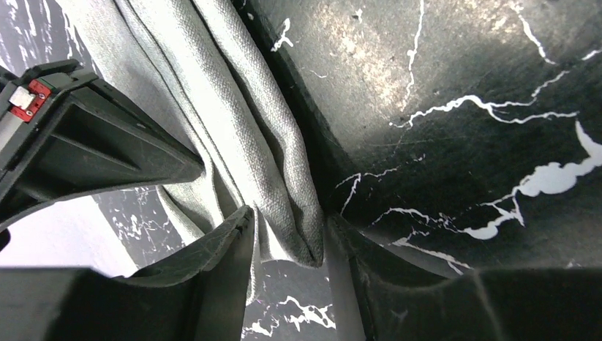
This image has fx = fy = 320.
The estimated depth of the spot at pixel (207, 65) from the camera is 14 centimetres.
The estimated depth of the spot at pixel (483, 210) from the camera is 10 centimetres.
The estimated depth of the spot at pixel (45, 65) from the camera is 16 centimetres.
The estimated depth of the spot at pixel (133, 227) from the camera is 44 centimetres.
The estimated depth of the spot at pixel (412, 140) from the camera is 11 centimetres.
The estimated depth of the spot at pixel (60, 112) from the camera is 15 centimetres.
